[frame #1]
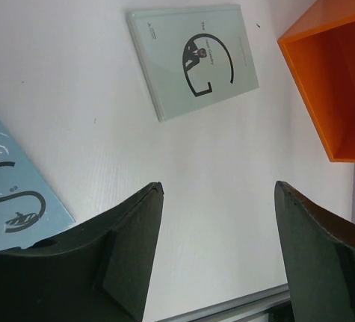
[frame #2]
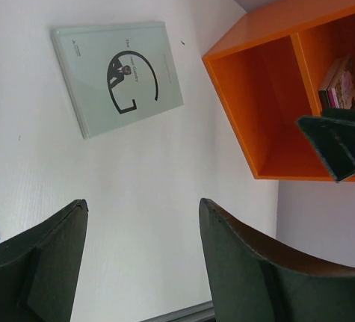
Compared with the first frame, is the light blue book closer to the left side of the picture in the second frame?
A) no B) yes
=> B
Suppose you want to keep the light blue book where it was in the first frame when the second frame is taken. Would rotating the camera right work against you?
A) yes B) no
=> A
